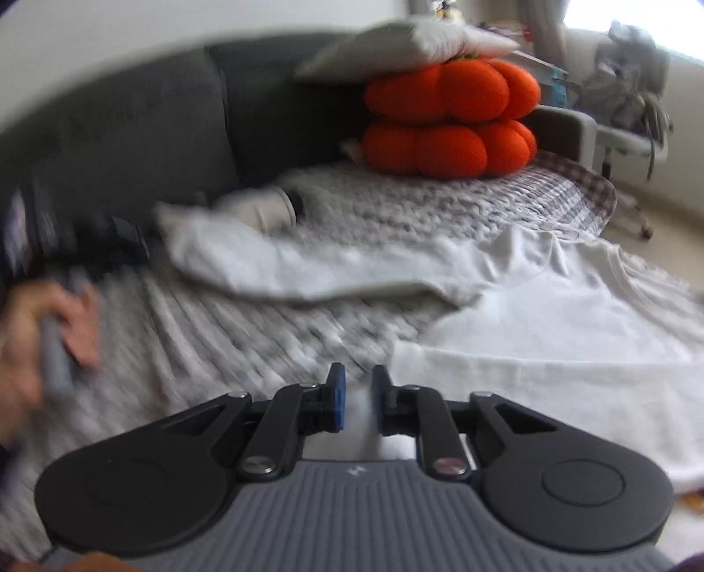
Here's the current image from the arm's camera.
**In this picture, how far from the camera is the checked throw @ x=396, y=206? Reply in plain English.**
Looks like 44.4 cm.

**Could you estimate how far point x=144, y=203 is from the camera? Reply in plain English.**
The camera is 48.4 cm from point x=144, y=203.

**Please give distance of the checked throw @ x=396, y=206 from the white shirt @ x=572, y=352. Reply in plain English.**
32.8 cm

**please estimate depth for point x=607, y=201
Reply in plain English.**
50.7 cm.

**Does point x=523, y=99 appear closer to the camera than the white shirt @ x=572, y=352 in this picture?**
no

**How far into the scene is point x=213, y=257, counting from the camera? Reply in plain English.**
Looks like 33.3 cm.

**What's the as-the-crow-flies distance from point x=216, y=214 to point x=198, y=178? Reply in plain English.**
Estimated: 22.9 cm.

